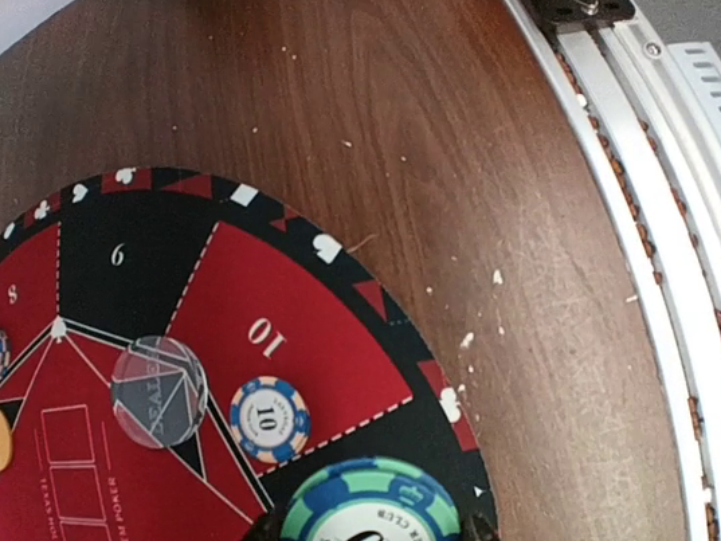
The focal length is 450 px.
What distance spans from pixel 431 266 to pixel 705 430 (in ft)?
0.538

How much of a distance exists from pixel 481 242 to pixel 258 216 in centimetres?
11.5

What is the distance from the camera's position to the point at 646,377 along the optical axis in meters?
0.182

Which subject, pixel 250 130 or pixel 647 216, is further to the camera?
pixel 250 130

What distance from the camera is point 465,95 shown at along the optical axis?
233mm

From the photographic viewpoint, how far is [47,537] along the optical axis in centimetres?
21.7

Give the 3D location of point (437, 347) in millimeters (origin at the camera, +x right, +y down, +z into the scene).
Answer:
(35, 35, 205)

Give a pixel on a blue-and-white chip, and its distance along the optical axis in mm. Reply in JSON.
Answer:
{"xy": [269, 419], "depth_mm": 203}

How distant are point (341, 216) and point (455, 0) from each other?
163 mm

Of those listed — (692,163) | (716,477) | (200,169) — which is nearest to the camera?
(716,477)

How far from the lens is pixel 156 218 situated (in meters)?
0.249

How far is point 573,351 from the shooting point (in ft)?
0.631

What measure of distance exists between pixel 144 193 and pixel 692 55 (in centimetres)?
35.4

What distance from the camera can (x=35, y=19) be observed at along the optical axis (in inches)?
14.07

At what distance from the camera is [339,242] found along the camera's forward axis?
0.741 ft

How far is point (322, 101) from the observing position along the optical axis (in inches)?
9.79

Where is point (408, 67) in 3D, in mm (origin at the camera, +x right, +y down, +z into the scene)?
(27, -118, 244)

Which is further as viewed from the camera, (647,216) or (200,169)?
(200,169)

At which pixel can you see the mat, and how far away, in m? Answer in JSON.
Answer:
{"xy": [153, 257], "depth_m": 0.243}
